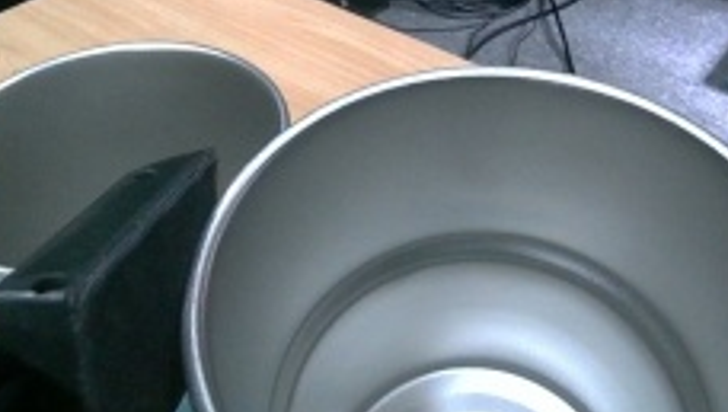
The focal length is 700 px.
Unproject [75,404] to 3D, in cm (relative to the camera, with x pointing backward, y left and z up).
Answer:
(-6.7, 2.6, -1.8)

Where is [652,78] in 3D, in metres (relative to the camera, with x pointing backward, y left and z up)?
(-1.436, -0.626, 0.276)

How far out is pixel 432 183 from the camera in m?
0.105

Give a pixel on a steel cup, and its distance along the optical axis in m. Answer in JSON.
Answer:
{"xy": [518, 317], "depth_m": 0.118}

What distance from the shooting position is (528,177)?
10.4cm

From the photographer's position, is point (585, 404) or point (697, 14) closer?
point (585, 404)

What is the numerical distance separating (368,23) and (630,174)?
42.5 cm

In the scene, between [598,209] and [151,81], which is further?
[151,81]

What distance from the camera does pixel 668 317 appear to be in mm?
98

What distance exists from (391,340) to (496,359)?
0.020 m

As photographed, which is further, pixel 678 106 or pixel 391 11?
pixel 391 11

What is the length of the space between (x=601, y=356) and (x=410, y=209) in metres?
0.039

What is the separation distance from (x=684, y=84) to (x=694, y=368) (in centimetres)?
149.1

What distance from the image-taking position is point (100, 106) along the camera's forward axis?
20.8 cm

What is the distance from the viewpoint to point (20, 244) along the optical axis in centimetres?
19.6

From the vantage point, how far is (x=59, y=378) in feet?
0.217

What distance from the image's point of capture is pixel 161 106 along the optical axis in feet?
0.695

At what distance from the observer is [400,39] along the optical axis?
0.483 metres
